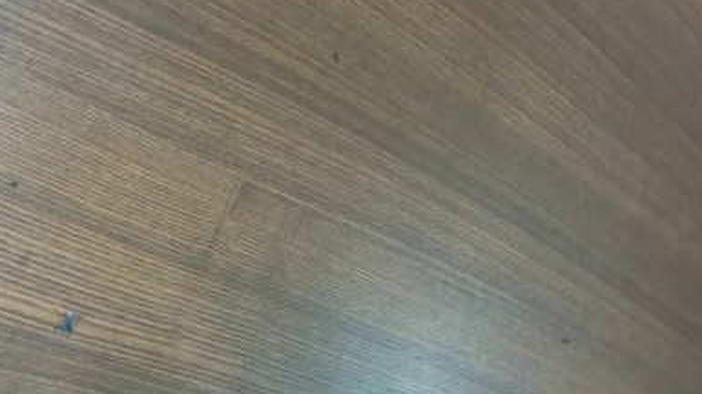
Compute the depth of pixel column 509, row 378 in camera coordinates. Approximately 39.0 cm.
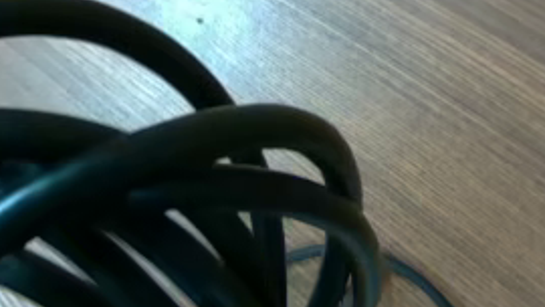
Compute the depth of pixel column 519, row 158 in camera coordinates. Approximately 32.7 cm.
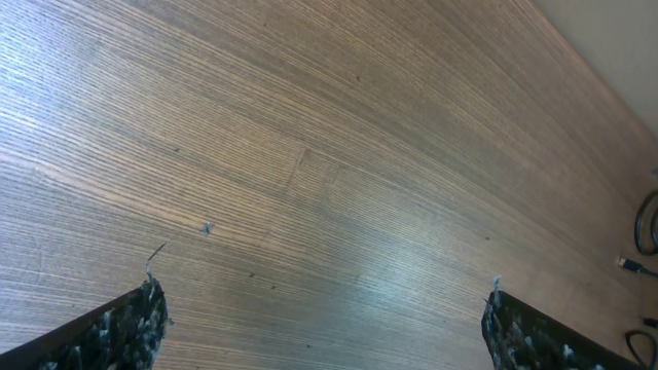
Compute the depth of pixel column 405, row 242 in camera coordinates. Approximately 35.1 cm.
